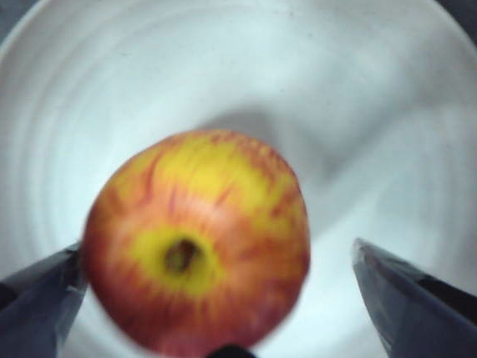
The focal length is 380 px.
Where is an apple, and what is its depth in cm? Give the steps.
Position in the image: (196, 291)
Opposite edges: (85, 271), (306, 217)
Size in the image = √((306 − 85)² + (271 − 217)²) = 228 px
Physical size ≈ 6.3 cm
Depth = focal length × physical size ÷ size in the image = 380 × 6.3 ÷ 228 = 10.5 cm
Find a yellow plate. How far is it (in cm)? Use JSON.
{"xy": [26, 110], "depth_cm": 14.1}
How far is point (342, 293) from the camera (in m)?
0.163
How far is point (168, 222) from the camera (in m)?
0.094
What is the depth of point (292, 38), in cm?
13.8
